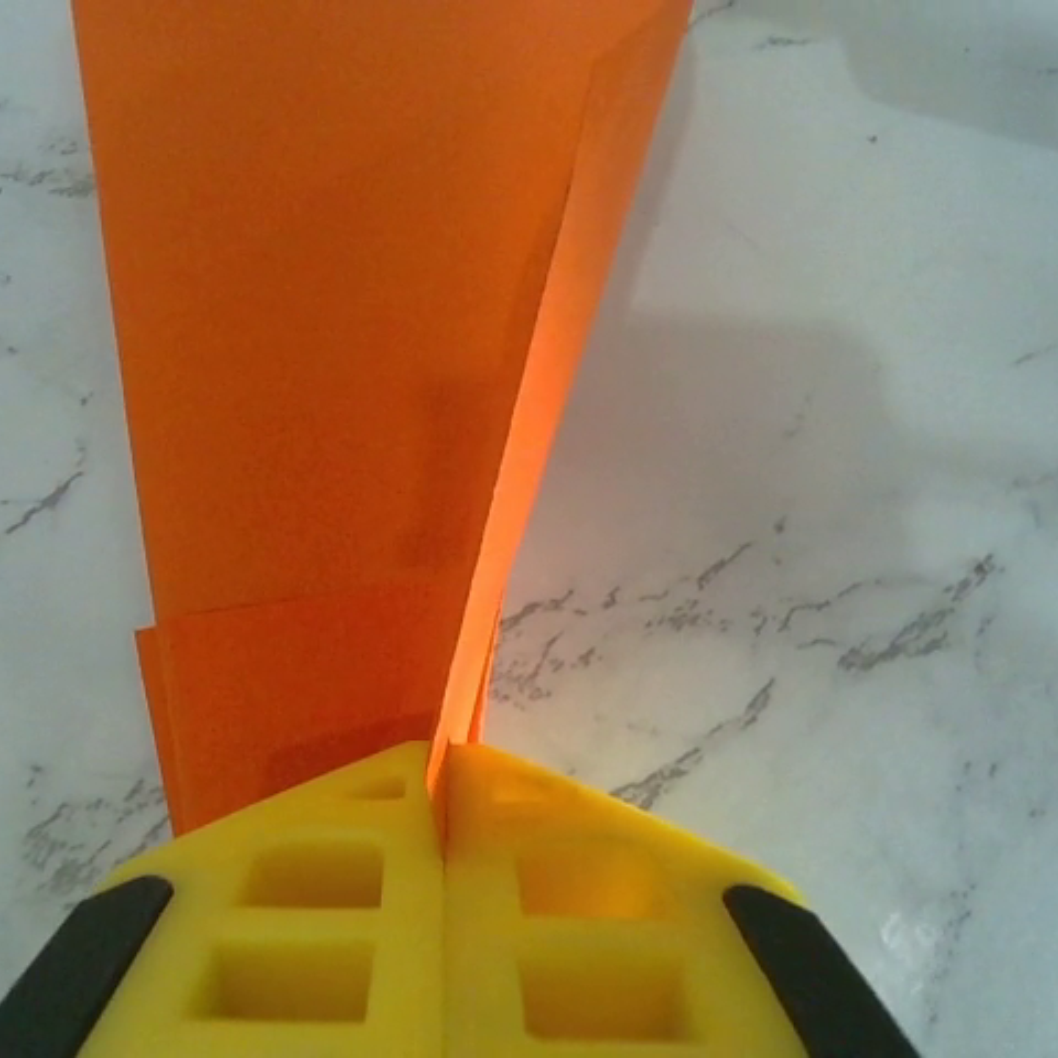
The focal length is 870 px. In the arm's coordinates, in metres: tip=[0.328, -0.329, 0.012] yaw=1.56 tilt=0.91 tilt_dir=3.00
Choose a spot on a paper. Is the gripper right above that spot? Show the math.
Paper: pixel (329, 400)
Going straight down, the gripper lands at: (445, 795)
Error right in the picture ≈ -0.016 m
Error up in the picture ≈ 0.046 m
Picture right, in the arm's axes = (cos(yaw), sin(yaw)) = (cos(1.56), sin(1.56)) = (0.011, 1.000)
Picture up, in the arm's axes = (-sin(yaw), cos(yaw)) = (-1.000, 0.011)
Move = error right * picture right + error up * picture up = -0.016 * (0.011, 1.000) + 0.046 * (-1.000, 0.011) = (-0.046, -0.015) m
New position = tip + move = (0.328, -0.329) + (-0.046, -0.015) = (0.282, -0.344) m
Distance to move = sqrt((-0.046)^2 + (-0.015)^2) = 0.048 m
Lined up (within 0.02 m)? 0.048 >= 0.02, so no
